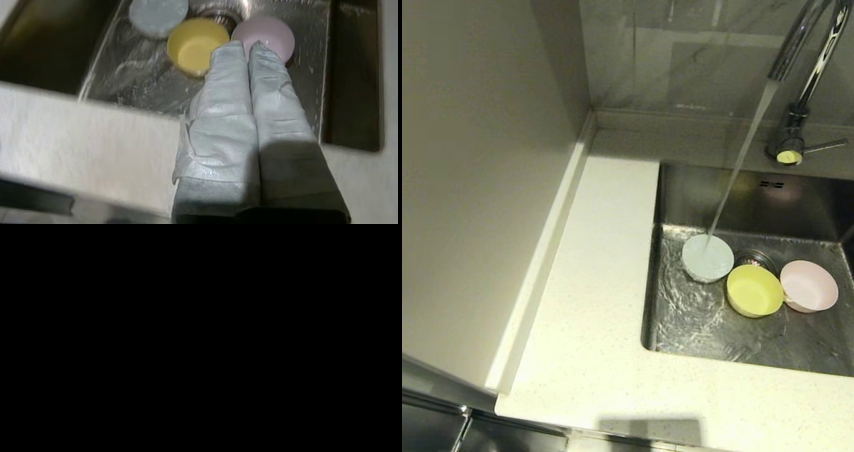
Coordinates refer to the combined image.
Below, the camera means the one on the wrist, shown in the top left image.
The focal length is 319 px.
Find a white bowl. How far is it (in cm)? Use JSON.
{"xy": [158, 9], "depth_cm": 61.1}
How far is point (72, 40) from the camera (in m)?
0.524
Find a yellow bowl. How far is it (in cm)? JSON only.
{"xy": [194, 45], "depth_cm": 59.3}
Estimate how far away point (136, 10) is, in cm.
60.8
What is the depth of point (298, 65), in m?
0.577
